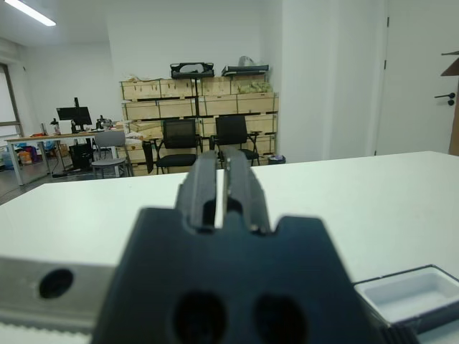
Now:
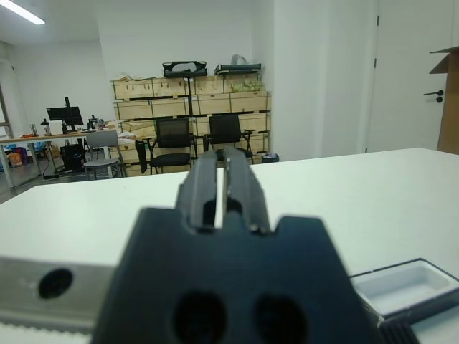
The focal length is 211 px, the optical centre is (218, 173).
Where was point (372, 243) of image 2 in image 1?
[381, 248]
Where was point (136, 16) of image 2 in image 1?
[145, 18]
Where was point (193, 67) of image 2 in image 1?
[201, 68]
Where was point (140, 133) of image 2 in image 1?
[147, 134]
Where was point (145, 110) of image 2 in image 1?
[153, 111]
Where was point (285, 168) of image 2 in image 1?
[290, 170]
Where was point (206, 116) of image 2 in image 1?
[213, 117]
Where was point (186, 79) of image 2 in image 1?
[193, 80]
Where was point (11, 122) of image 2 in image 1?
[21, 121]
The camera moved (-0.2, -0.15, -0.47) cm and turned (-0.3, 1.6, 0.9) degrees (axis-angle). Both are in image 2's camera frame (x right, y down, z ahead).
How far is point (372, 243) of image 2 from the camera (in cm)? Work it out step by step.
In image 1: (381, 248)
Lens distortion: small
Corrected for the turn = (381, 248) rotated by (0.3, -1.6, -0.9) degrees = (373, 243)
Disparity in x = 373 - 372 = 1 px, too small to triangulate
Depth by eye ≈ 30.0 cm
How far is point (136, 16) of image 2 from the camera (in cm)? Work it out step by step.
In image 1: (145, 18)
Lens distortion: small
Corrected for the turn = (145, 18) rotated by (0.3, -1.6, -0.9) degrees = (136, 16)
Disparity in x = 136 - 136 = 0 px, too small to triangulate
Depth by eye ≈ 303.9 cm
